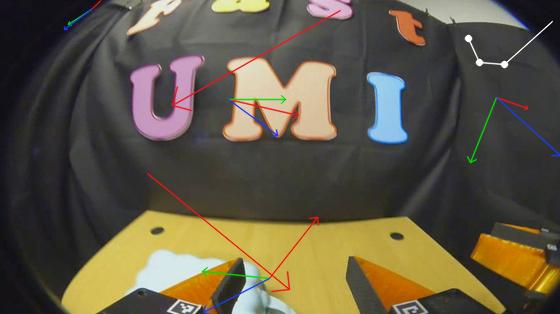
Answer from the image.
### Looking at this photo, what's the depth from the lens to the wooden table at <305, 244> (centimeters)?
53.4 cm.

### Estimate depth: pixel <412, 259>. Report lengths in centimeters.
39.9 cm.

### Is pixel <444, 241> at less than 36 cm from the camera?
No.

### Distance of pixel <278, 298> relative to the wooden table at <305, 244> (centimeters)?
23.2 cm.

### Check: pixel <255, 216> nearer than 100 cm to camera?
Yes.

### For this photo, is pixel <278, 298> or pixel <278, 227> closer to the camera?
Pixel <278, 298>.

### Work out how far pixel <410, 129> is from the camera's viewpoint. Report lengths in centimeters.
61.8 cm.

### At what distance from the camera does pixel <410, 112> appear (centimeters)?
60.8 cm.

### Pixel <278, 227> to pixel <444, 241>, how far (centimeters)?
75.3 cm.

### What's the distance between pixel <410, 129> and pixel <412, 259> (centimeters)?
51.8 cm.

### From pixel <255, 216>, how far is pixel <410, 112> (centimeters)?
72.0 cm.

